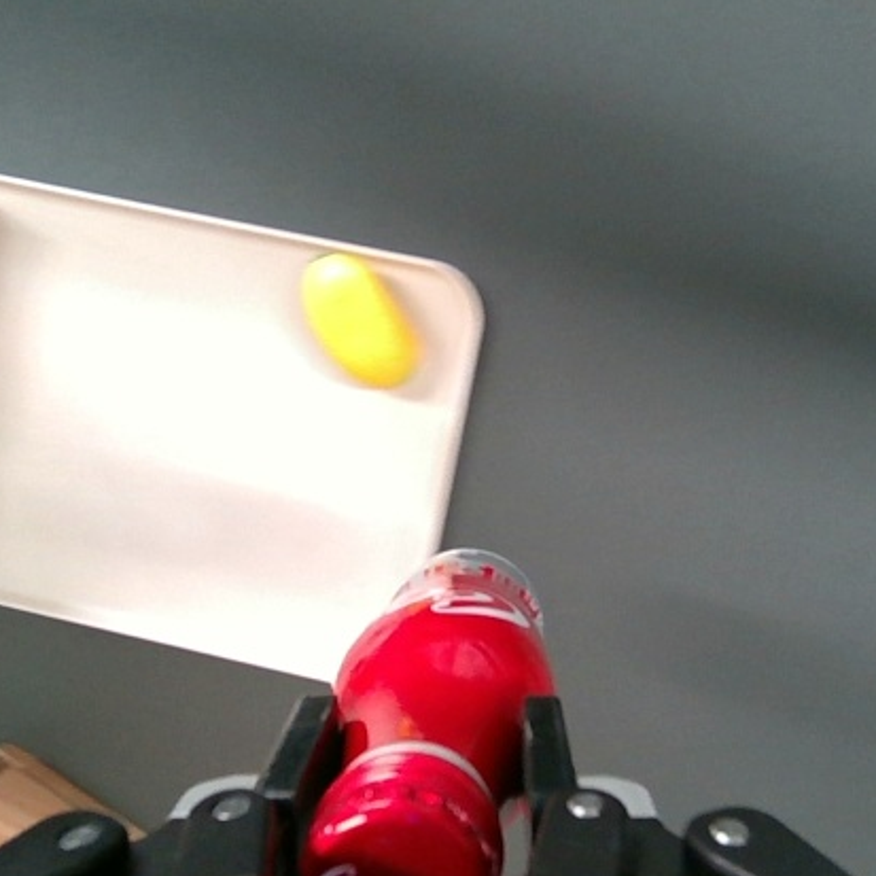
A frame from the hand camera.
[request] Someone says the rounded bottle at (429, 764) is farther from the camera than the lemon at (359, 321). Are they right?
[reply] no
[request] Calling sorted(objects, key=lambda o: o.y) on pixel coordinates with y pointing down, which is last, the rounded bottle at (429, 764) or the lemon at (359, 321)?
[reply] the rounded bottle
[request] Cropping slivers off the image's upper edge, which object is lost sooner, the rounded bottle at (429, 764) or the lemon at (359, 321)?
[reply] the lemon
